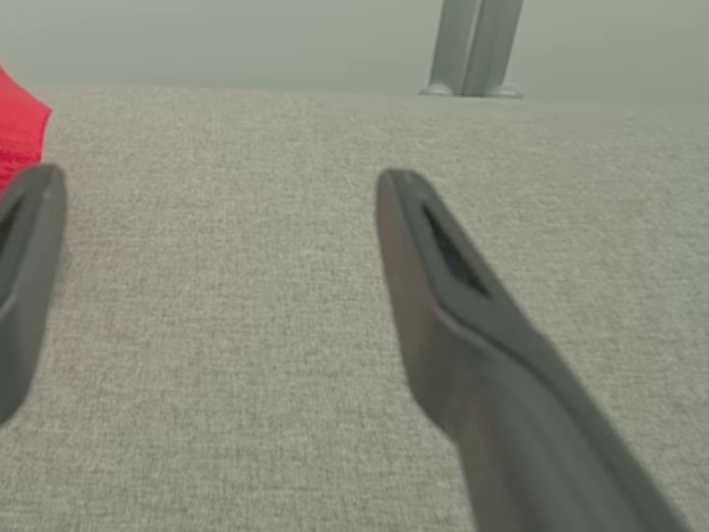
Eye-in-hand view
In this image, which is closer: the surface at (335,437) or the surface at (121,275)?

The surface at (335,437).

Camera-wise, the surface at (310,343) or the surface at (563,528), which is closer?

The surface at (563,528).

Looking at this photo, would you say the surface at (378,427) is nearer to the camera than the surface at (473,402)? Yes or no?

No.

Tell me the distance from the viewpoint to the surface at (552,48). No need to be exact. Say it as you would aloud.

Seventy-nine centimetres.

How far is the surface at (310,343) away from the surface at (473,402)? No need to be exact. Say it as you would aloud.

Twenty-one centimetres.

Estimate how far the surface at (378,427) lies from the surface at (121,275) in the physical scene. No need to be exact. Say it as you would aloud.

Twelve centimetres.

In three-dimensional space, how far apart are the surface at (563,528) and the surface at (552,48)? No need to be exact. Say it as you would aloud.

Seventy-eight centimetres.

